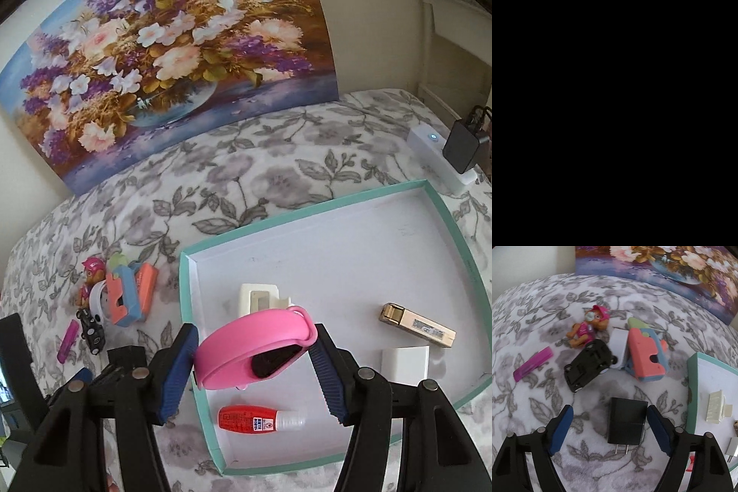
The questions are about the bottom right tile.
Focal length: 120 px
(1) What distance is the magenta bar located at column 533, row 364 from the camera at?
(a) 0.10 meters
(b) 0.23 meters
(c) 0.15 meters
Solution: (c) 0.15 meters
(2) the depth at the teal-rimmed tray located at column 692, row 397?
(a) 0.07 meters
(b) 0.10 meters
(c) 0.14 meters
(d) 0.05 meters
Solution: (c) 0.14 meters
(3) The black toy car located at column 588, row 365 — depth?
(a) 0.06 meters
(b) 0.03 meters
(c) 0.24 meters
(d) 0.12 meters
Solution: (d) 0.12 meters
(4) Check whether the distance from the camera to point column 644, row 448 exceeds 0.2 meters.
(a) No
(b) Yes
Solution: (a) No
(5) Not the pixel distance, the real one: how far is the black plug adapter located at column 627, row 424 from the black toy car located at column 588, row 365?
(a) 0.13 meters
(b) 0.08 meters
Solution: (b) 0.08 meters
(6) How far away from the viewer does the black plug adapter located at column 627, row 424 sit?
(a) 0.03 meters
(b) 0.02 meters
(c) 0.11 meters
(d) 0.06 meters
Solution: (c) 0.11 meters
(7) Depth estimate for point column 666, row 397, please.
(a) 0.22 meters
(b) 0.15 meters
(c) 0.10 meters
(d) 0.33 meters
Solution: (b) 0.15 meters
